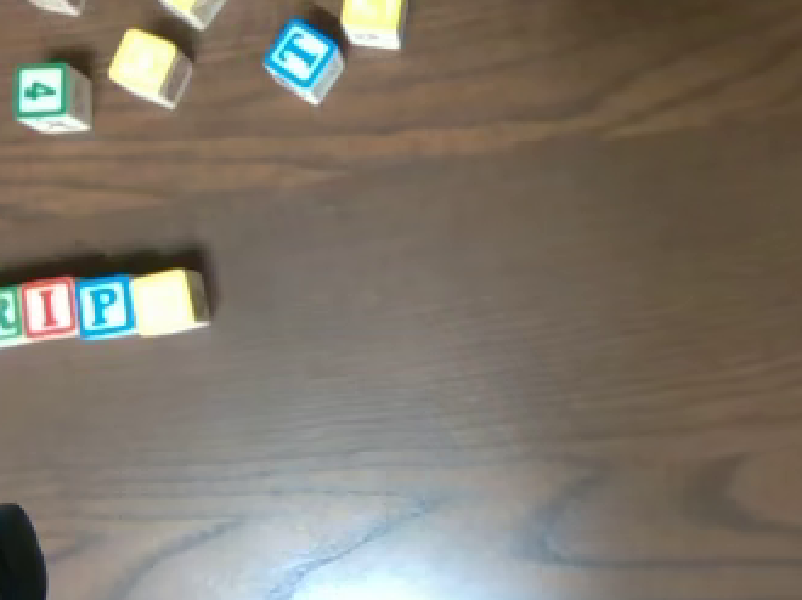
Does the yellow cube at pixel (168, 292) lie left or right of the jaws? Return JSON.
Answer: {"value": "left"}
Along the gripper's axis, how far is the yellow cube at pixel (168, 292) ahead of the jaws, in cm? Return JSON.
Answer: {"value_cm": 29.6}
